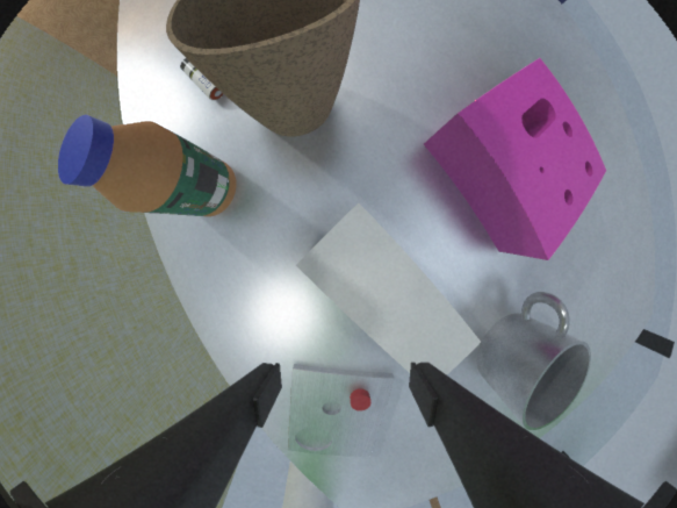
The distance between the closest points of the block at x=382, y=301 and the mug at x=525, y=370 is 53 mm.
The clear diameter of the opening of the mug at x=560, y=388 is 81 mm.
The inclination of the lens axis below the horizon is 84 deg.
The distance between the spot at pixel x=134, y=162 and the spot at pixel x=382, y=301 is 151 mm.
